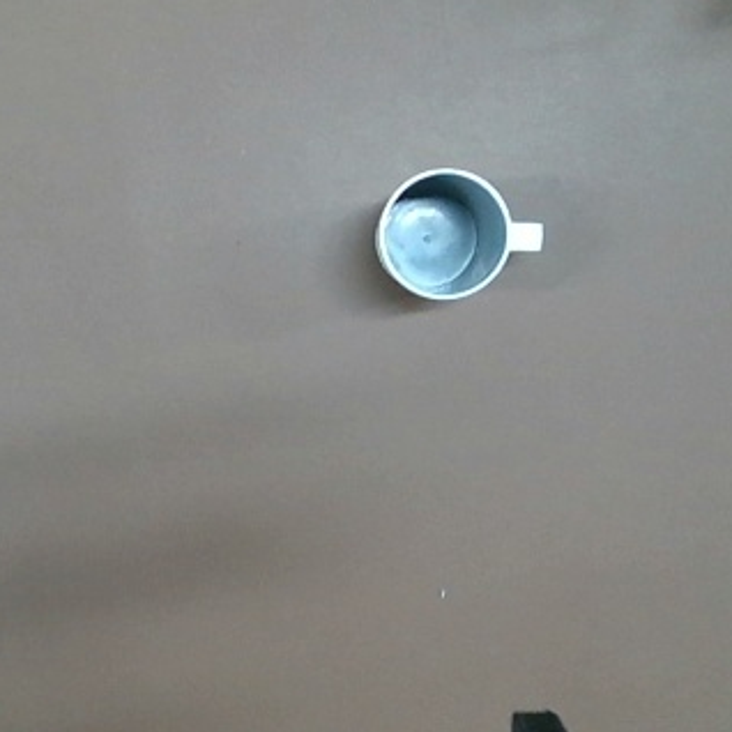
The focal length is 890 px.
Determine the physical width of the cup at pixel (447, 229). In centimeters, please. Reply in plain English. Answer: From the image, the width of the cup at pixel (447, 229) is estimated at 9.8 centimetres.
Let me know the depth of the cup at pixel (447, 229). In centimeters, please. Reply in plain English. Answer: From the viewpoint of this photo, the cup at pixel (447, 229) is 64.9 centimetres away.
